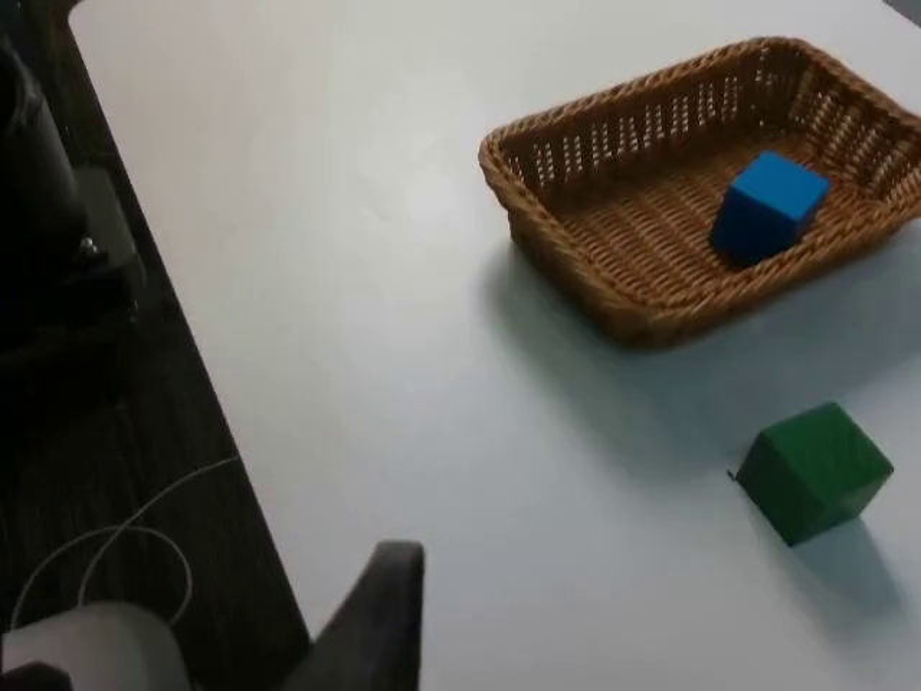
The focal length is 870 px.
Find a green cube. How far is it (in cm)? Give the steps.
Location: (816, 470)
Endpoints: (762, 512), (862, 430)
Apparent size = sqrt((862 - 762)^2 + (512 - 430)^2) = 129 px
Real size ≈ 6.8 cm
Depth = focal length * real size / apparent size = 870 * 6.8 / 129 = 45.9 cm
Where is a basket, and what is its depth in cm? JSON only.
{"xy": [576, 275], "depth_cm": 51.4}
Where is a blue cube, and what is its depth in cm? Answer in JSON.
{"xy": [770, 209], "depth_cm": 55.4}
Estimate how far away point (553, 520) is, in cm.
48.2
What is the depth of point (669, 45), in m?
0.777
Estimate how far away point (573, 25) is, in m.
0.789
